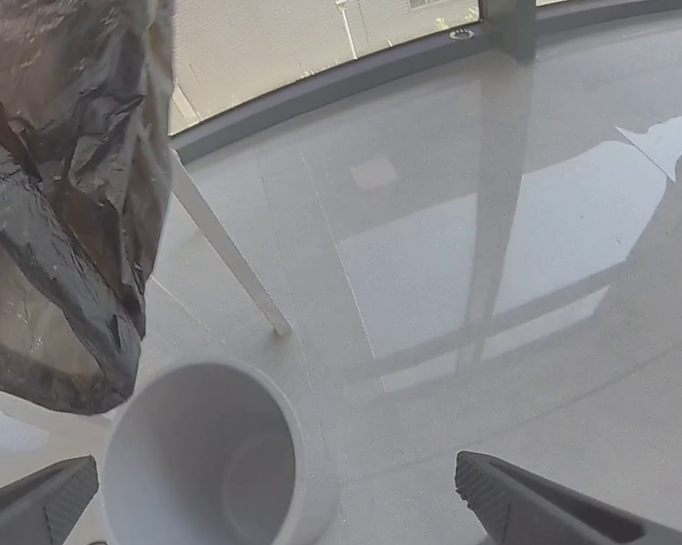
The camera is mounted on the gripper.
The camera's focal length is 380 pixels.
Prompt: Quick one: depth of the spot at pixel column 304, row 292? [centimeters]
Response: 67.7 cm

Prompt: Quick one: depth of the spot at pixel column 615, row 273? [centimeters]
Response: 56.6 cm

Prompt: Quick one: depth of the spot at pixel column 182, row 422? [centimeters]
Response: 41.1 cm

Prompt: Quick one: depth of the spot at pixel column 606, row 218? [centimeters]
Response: 62.6 cm

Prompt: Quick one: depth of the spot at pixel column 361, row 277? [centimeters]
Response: 67.0 cm

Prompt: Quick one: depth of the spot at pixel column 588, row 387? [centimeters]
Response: 48.4 cm

